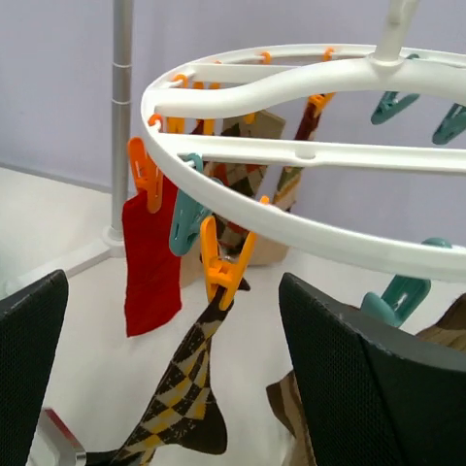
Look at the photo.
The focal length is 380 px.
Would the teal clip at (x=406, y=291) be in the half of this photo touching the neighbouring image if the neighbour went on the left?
no
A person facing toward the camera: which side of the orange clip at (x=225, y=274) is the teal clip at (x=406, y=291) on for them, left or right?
left
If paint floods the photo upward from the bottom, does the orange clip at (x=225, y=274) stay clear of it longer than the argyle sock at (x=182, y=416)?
yes
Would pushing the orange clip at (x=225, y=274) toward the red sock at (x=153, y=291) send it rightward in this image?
no
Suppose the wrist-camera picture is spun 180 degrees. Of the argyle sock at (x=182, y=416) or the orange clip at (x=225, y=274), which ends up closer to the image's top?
the argyle sock
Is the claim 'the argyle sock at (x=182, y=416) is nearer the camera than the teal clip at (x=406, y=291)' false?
yes
